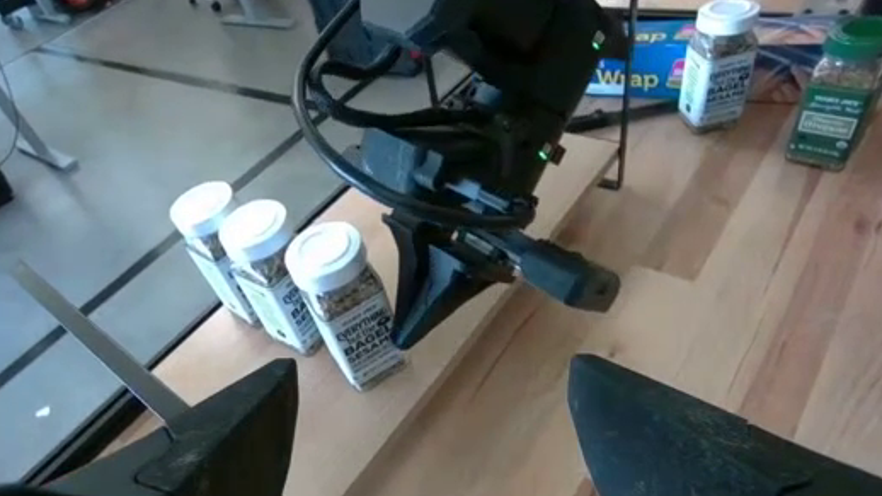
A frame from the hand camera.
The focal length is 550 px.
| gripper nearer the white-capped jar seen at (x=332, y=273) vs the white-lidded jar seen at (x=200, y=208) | The white-capped jar |
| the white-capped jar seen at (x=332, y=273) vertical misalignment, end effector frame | 3.8 cm down |
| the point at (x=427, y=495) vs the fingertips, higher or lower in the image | Lower |
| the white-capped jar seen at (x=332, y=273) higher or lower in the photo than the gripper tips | Higher |
